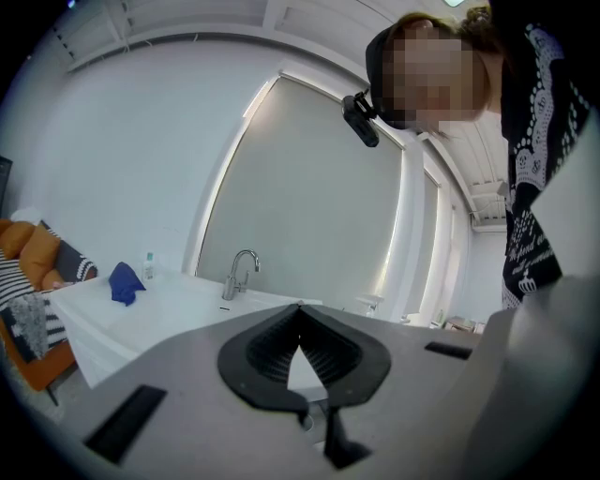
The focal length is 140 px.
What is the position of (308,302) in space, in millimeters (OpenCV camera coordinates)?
(61, 367, 763)

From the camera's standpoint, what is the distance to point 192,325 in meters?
0.36

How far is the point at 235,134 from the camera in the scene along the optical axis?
2.366ft

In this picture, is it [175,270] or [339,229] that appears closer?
[175,270]

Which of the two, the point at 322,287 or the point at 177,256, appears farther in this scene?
the point at 322,287

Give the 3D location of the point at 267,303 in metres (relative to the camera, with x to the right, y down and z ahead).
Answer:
(-0.152, 0.326, 0.661)

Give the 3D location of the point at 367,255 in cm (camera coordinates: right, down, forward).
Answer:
(61.6, 15.3, 116.8)

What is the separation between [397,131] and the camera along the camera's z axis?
3.897ft

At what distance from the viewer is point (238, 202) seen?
0.82m

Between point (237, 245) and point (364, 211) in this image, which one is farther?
point (364, 211)

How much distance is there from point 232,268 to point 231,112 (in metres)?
0.89

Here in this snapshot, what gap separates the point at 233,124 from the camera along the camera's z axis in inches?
25.21

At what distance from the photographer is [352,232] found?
3.608ft

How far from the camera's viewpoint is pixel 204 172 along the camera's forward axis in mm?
603

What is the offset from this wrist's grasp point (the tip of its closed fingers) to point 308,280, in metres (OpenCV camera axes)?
(0.069, 0.251, 0.870)

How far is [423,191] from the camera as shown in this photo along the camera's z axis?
123.5 centimetres

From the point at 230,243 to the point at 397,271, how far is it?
1.43 metres

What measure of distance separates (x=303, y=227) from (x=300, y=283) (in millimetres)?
392

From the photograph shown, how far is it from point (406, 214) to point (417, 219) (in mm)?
134

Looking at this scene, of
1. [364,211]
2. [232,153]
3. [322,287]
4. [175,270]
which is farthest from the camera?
[364,211]

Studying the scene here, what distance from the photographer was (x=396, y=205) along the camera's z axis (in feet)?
4.25

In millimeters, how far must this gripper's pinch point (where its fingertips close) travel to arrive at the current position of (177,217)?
768

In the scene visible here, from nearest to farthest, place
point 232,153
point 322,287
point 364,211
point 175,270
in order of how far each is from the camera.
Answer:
point 175,270
point 232,153
point 322,287
point 364,211

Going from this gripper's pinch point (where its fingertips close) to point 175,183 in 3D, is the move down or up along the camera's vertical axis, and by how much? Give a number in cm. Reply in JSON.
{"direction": "up", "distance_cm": 33.1}

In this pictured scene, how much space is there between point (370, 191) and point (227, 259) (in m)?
1.27

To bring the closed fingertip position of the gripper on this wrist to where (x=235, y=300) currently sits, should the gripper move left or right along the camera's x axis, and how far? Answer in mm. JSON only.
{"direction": "left", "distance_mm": 299}

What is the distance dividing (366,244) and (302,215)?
2.070 feet
